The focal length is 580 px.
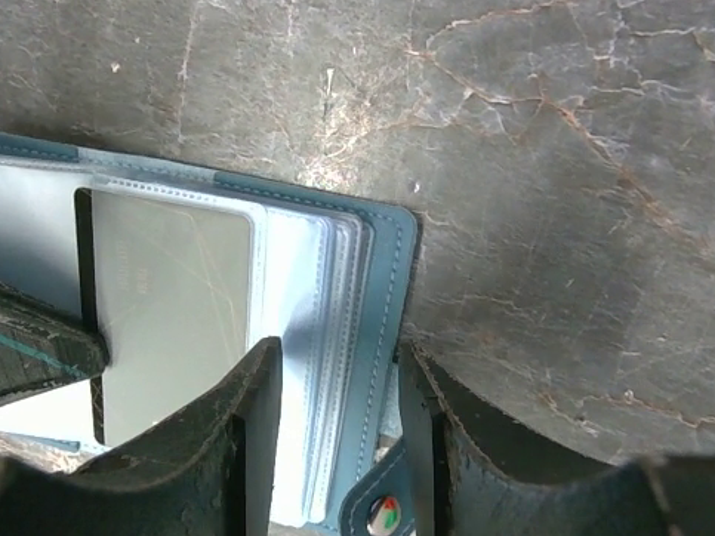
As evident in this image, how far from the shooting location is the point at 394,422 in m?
0.164

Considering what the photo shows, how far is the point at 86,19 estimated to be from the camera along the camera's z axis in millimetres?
165

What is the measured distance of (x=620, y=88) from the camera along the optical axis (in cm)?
12.7

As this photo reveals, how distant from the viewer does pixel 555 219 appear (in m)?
0.137

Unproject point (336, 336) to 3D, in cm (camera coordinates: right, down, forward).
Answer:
(-0.6, 1.9, 15.6)

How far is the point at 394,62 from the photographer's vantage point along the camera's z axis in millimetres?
141

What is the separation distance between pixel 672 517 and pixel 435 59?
0.402ft

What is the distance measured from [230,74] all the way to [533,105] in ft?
0.258

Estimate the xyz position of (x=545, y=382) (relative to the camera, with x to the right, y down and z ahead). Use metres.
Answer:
(0.048, 0.029, 0.147)

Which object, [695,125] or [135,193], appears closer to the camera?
[695,125]

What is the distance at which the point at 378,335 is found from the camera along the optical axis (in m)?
0.158

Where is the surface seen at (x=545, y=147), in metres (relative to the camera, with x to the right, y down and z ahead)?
(0.043, -0.028, 0.134)

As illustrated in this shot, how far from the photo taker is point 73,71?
0.171 meters

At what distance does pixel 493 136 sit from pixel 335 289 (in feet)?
0.177

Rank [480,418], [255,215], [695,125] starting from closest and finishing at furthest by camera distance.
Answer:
[480,418] < [695,125] < [255,215]

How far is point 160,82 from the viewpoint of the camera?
0.162 metres

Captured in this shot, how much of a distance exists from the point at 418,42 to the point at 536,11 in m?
0.027

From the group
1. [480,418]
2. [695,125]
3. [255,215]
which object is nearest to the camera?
[480,418]

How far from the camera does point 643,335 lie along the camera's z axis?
0.449ft

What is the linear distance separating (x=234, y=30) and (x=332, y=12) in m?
0.027

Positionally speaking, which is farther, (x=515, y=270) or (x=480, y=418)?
(x=515, y=270)

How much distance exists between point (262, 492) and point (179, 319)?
0.071 m

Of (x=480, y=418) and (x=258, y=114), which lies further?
(x=258, y=114)
